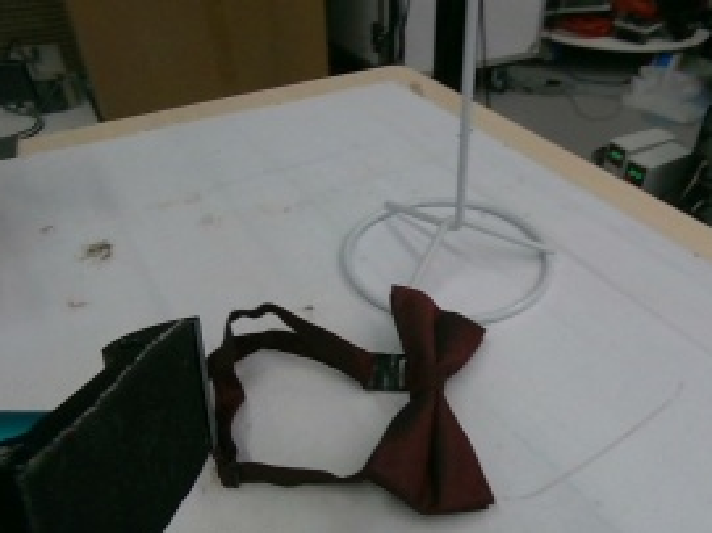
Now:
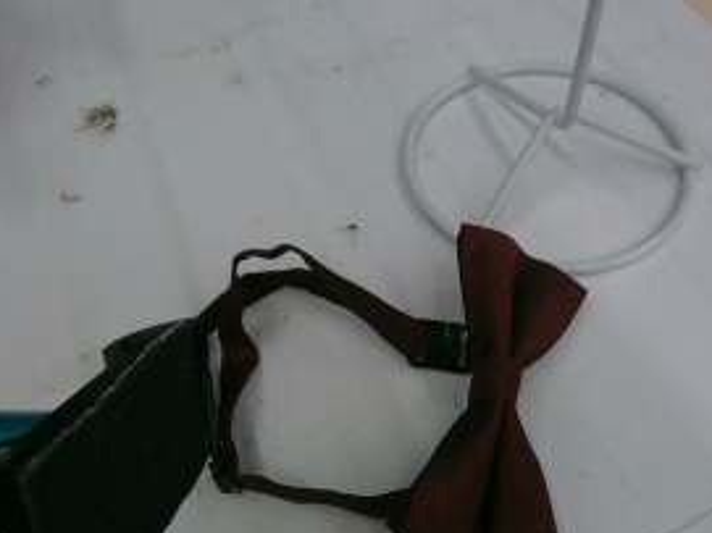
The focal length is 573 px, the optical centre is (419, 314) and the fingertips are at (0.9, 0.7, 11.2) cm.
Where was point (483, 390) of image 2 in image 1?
[419, 384]
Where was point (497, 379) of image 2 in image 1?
[428, 376]
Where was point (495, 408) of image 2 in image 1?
[429, 395]
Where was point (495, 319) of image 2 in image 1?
[423, 342]
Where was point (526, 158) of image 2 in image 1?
[430, 254]
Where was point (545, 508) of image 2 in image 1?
[474, 461]
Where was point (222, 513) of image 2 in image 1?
[224, 503]
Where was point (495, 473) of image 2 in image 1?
[434, 440]
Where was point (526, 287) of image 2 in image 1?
[442, 327]
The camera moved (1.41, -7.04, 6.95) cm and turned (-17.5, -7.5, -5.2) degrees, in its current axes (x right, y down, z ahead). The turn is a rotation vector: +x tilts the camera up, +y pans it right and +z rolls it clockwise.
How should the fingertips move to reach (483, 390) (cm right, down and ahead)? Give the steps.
Same point in image 1: (419, 384)
Lens distortion: small
Corrected for the turn = (419, 384) rotated by (17.5, 7.5, 5.2) degrees = (497, 210)
Shift in y = 210 − 390 = -180 px
Pixels from centre = 210 − 314 = -104 px
Depth = (focal length × move down − pixels from centre × move ahead) / shift = (573 × (-7.04) − (-104) × 6.95) / (-180) = (-4033.92 − (-722.8)) / (-180) = -3311.12 / (-180) = 18.4 cm
Right of the camera = (x − centre x) × depth / focal length = (483 − 419) × 18.4 / 573 = 2.1 cm
Down from the camera = (y − centre y) × depth / focal length = (390 − 314) × 18.4 / 573 = 2.4 cm
From the fingertips = (right, down, depth) − fingertips = (2.1, 2.4, 18.4) − (0.9, 0.7, 11.2) = (1.2, 1.7, 7.2) cm
If I closed now, would that point be between the fingertips? no
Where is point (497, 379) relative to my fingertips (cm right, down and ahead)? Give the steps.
Same point in image 1: (428, 376)
Lens distortion: small
Corrected for the turn = (428, 376) rotated by (17.5, 7.5, 5.2) degrees = (507, 203)
Shift in y = 203 − 379 = -176 px
Pixels from centre = 203 − 314 = -111 px
Depth = (focal length × move down − pixels from centre × move ahead) / shift = (573 × (-7.04) − (-111) × 6.95) / (-176) = (-4033.92 − (-771.45)) / (-176) = -3262.47 / (-176) = 18.5 cm
Right of the camera = (x − centre x) × depth / focal length = (497 − 419) × 18.5 / 573 = 2.5 cm
Down from the camera = (y − centre y) × depth / focal length = (379 − 314) × 18.5 / 573 = 2.1 cm
From the fingertips = (right, down, depth) − fingertips = (2.5, 2.1, 18.5) − (0.9, 0.7, 11.2) = (1.6, 1.4, 7.3) cm
If I closed now, would that point be between the fingertips? no
